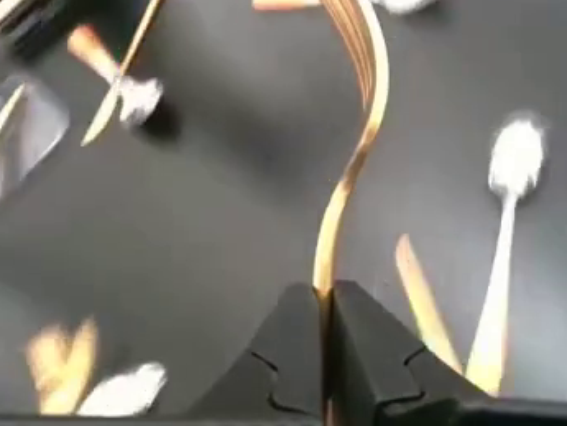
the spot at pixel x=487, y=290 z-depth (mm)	313
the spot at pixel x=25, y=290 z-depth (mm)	438
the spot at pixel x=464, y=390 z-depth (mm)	64
